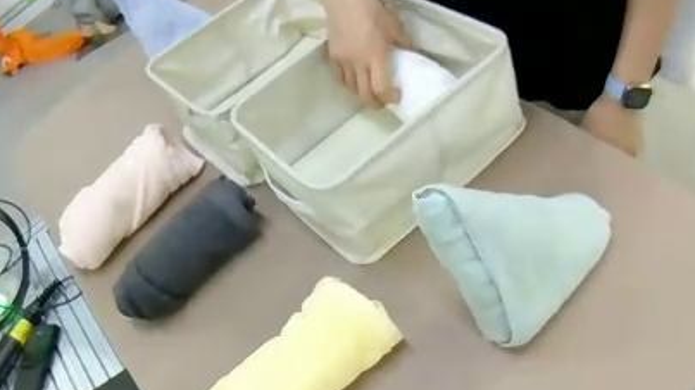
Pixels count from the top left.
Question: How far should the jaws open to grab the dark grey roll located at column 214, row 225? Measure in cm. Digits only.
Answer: 8.0

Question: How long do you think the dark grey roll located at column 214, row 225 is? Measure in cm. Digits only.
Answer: 21.5

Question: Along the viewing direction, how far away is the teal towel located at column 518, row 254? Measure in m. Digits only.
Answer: 0.503

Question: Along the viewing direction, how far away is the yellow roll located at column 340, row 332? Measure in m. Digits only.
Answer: 0.590

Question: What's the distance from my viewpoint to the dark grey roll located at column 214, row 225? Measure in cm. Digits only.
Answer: 75.0

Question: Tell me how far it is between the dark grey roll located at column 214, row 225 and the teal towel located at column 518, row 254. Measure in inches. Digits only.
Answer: 14.7

